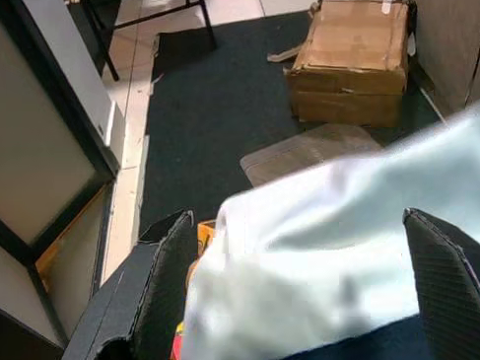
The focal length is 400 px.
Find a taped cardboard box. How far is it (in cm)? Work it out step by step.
Position in the image: (352, 57)
Opposite edges: (294, 60), (407, 63)
Span in pixels = √((407 - 294)² + (63 - 60)²) = 113 px
Actual span ≈ 27.4 cm
Depth = focal length · actual span / span in pixels = 400 · 27.4 / 113 = 97.0 cm
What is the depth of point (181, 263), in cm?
10.1
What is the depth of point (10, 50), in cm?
78.4
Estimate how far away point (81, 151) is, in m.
0.978
